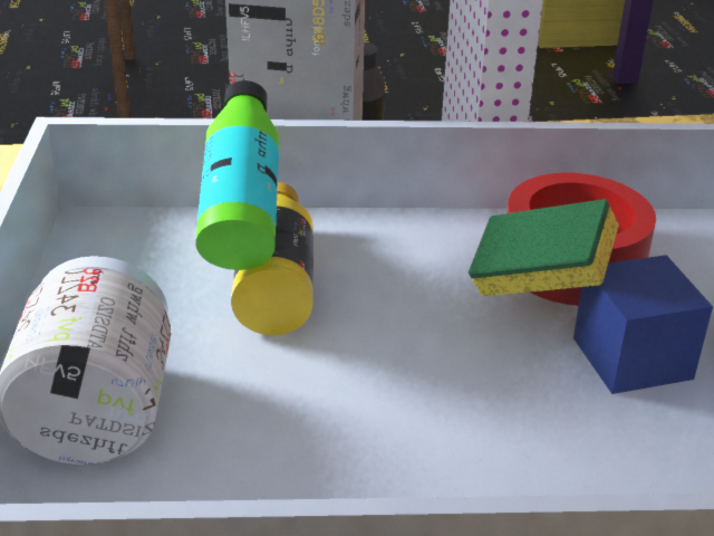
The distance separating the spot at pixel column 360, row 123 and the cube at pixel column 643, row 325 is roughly 11.1 in.
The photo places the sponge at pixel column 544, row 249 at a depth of 26.6 in.
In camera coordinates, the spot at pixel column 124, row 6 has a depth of 105.8 in.
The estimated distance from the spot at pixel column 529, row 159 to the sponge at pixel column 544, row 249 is 6.7 in.
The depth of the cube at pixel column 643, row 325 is 25.3 in.
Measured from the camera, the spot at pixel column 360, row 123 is 32.0 in away.
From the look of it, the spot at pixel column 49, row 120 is 31.7 in from the camera.
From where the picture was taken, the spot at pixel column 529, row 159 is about 32.6 in away.
